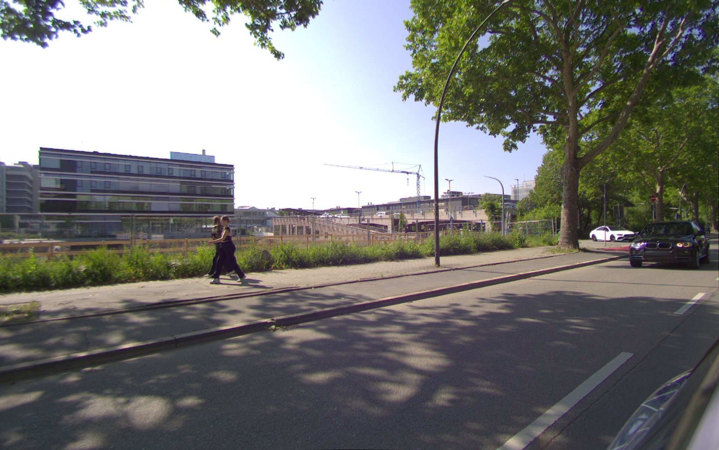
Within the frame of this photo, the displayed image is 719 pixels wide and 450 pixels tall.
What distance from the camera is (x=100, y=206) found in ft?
251

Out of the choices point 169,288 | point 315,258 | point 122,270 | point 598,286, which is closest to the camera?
point 169,288

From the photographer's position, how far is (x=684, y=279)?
1014 cm

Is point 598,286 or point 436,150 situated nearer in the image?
point 598,286

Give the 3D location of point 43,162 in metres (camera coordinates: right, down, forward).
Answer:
(-59.90, -10.82, 71.51)

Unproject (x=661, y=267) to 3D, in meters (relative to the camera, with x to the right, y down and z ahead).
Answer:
(10.91, 1.61, 13.22)

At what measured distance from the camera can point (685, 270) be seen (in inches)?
483

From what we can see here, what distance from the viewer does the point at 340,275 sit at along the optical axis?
36.2ft

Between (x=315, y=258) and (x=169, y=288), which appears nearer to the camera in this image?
(x=169, y=288)

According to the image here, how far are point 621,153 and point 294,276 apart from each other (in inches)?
1333

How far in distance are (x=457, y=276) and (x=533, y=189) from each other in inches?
1946

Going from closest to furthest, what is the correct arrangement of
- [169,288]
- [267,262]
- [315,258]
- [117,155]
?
[169,288] < [267,262] < [315,258] < [117,155]

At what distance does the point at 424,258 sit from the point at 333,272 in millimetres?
5790

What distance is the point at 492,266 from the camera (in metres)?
13.3

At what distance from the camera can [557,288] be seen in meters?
9.24

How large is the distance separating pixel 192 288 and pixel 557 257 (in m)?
15.5

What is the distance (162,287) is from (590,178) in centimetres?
4532

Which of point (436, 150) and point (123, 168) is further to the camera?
point (123, 168)

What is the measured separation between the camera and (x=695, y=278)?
33.9 ft

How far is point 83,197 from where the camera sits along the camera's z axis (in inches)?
2976

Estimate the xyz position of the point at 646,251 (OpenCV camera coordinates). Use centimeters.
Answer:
(1068, 108, 1360)

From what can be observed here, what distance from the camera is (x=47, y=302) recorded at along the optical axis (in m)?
6.90

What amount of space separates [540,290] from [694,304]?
9.15 feet
